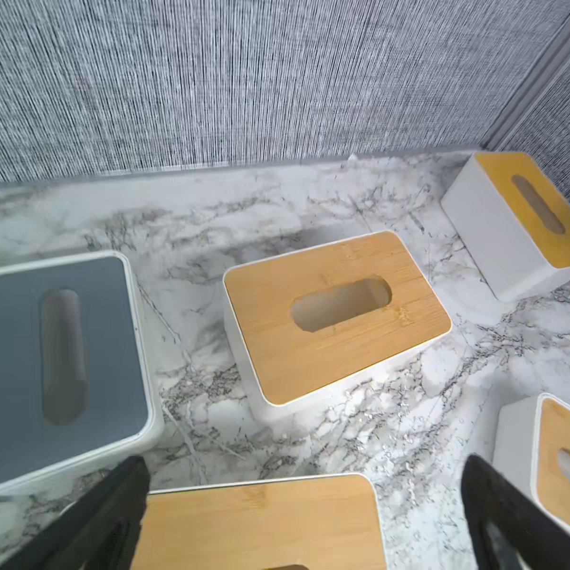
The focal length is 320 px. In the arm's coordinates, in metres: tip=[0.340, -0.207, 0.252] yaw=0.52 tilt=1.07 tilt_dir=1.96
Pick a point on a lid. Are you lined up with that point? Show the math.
Lid: pixel (61, 400)
Where the gripper would land if lowered vertically: (247, 495)
Error right in the picture ≈ -0.150 m
Error up in the picture ≈ 0.060 m
Picture right, in the arm's axes = (cos(yaw), sin(yaw)) = (cos(0.52), sin(0.52)) = (0.868, 0.497)
Picture up, in the arm's axes = (-sin(yaw), cos(yaw)) = (-0.497, 0.868)
Move = error right × picture right + error up × picture up = -0.150 × (0.868, 0.497) + 0.060 × (-0.497, 0.868) = (-0.160, -0.022) m
Target = tip + move = (0.340, -0.207) + (-0.160, -0.022) = (0.180, -0.229) m
Distance to move = √((-0.160)² + (-0.022)²) = 0.162 m
Lined up (within 0.02 m)? 0.162 ≥ 0.02, so no
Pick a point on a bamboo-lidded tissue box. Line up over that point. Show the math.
Bamboo-lidded tissue box: pixel (358, 329)
Where the gripper would land if lowered vertically: (247, 495)
Error right in the picture ≈ 0.091 m
Error up in the picture ≈ 0.124 m
Picture right, in the arm's axes = (cos(yaw), sin(yaw)) = (cos(0.52), sin(0.52)) = (0.868, 0.497)
Picture up, in the arm's axes = (-sin(yaw), cos(yaw)) = (-0.497, 0.868)
Move = error right × picture right + error up × picture up = 0.091 × (0.868, 0.497) + 0.124 × (-0.497, 0.868) = (0.017, 0.153) m
Target = tip + move = (0.340, -0.207) + (0.017, 0.153) = (0.357, -0.054) m
Distance to move = √(0.017² + 0.153²) = 0.154 m
Lined up before the move (within 0.02 m)? 0.154 ≥ 0.02, so no
